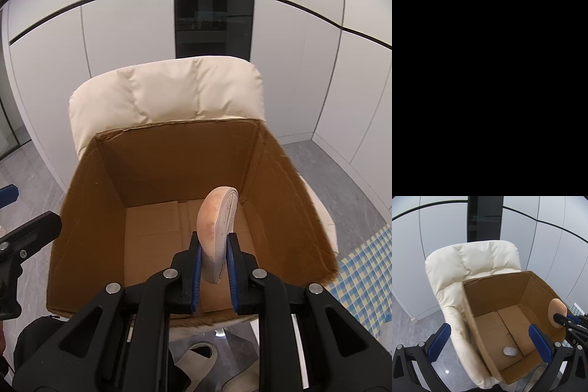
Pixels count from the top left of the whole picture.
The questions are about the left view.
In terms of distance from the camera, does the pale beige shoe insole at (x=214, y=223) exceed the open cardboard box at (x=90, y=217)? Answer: no
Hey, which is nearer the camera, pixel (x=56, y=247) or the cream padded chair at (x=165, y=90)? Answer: Pixel (x=56, y=247) is nearer.
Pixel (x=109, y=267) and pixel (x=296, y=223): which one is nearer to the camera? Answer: The nearer one is pixel (x=296, y=223).
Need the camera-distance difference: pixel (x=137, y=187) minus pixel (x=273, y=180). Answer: By about 103 mm.
